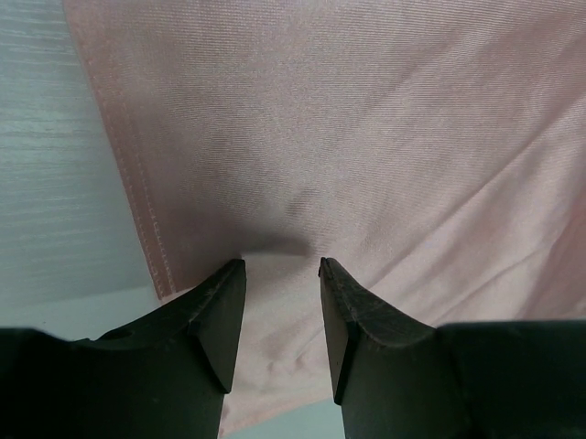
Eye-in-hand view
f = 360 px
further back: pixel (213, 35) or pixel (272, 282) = Pixel (272, 282)
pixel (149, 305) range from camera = 15.0cm
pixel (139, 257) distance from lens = 13.5cm
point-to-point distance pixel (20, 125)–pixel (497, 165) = 18.0cm
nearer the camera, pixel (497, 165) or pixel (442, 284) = Pixel (497, 165)
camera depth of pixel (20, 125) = 9.7cm
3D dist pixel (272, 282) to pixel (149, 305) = 5.3cm
